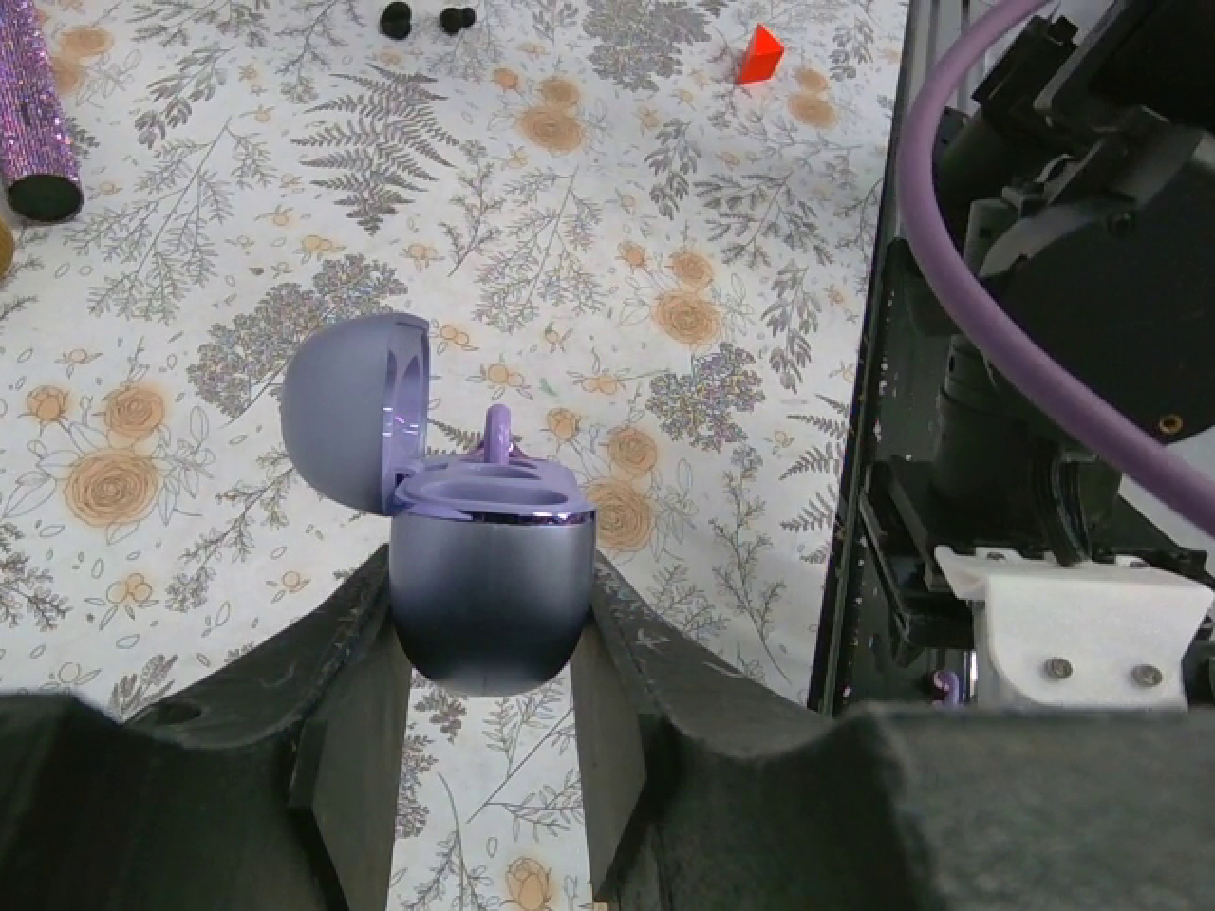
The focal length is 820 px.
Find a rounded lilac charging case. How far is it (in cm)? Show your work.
Position in the image: (490, 511)
Edge pixels: (346, 323), (555, 673)
Apparent size = √((555 - 346)² + (673 - 323)²) = 408 px
Physical size ≈ 5.2 cm
Depth = focal length · physical size / apparent size = 820 · 5.2 / 408 = 10.5 cm
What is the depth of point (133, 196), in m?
0.45
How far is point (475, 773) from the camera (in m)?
0.34
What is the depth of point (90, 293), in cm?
41.6
